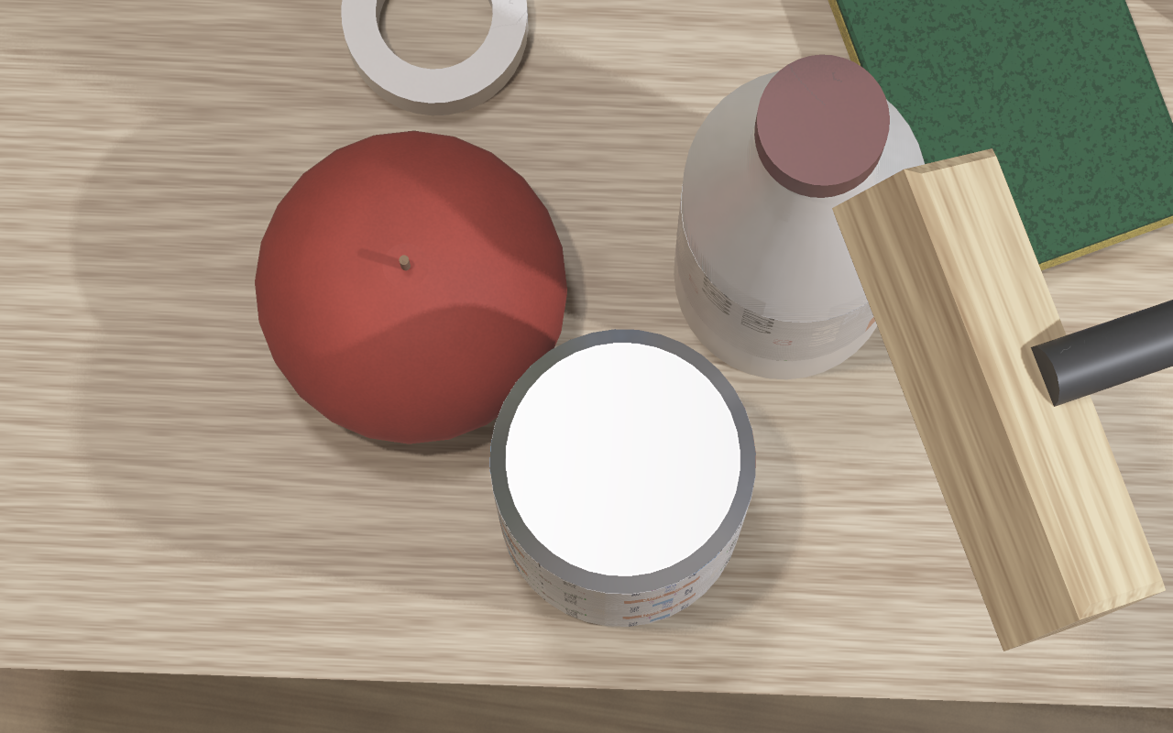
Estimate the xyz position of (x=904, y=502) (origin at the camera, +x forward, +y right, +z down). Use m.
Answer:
(1.265, 0.087, 0.037)

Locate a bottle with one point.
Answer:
[779, 218]

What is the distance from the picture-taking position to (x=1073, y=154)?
125.2cm

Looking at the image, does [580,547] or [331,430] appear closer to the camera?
[580,547]

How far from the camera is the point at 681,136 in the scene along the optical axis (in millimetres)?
1278

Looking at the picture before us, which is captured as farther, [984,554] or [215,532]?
[215,532]

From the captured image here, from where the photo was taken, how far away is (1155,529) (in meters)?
1.264

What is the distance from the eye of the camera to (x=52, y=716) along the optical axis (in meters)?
2.011

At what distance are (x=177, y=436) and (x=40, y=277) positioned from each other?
58 millimetres

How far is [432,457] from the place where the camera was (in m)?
1.267

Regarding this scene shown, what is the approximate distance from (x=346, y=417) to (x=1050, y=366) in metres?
0.387

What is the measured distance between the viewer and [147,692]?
6.603 ft

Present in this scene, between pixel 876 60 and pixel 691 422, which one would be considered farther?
pixel 876 60

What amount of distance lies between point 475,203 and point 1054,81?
167mm

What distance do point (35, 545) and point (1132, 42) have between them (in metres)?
0.328

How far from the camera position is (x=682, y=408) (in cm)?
114.5

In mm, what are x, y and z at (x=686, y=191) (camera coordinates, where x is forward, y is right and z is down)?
(1134, 25, -43)

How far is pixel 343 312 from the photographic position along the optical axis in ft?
3.932
